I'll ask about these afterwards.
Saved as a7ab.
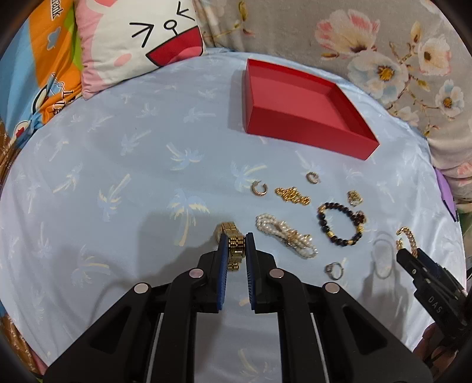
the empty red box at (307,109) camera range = 33.3 centimeters
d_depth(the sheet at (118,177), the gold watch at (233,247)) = 6.3 centimeters
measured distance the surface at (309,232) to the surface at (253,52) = 55.6 centimeters
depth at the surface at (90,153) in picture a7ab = 19.0 centimeters
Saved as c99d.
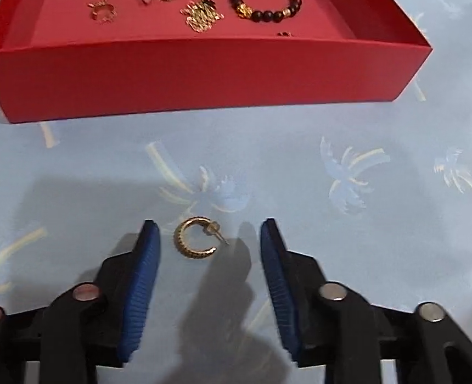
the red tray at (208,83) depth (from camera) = 15.3 centimeters
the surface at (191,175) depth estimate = 15.2 centimeters
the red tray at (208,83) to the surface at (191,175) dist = 4.4 centimeters
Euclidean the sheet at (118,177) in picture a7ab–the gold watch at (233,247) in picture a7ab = 15.9 centimeters
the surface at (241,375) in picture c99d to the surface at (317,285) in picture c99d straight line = 5.8 centimeters
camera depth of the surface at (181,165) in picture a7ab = 20.3 centimeters
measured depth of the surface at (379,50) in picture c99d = 15.7 centimeters
